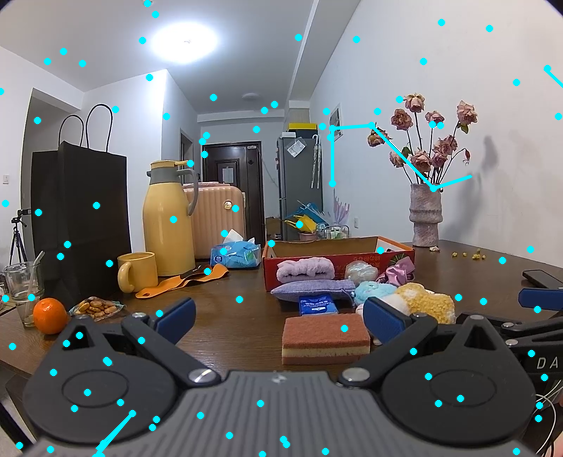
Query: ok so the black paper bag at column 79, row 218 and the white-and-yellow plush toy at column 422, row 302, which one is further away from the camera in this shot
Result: the black paper bag
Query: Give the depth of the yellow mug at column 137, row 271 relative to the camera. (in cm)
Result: around 51.1 cm
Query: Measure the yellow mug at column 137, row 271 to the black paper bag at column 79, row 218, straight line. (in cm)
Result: around 17.6 cm
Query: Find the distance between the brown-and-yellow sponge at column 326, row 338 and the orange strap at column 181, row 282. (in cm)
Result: around 41.1 cm
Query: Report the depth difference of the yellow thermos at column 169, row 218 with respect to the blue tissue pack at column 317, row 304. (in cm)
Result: around 25.1 cm
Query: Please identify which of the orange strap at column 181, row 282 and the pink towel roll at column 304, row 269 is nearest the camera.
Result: the pink towel roll
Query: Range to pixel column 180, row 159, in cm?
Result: around 365.2 cm
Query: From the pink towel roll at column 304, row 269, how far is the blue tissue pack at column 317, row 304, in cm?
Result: around 8.8 cm
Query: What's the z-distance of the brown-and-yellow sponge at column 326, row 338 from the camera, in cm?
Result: around 27.0 cm
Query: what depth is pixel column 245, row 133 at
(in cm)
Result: around 487.3 cm
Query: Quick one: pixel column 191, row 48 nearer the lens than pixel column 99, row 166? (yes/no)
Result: no
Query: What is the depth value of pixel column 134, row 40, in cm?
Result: around 183.0 cm
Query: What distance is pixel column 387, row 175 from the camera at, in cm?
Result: around 160.6 cm
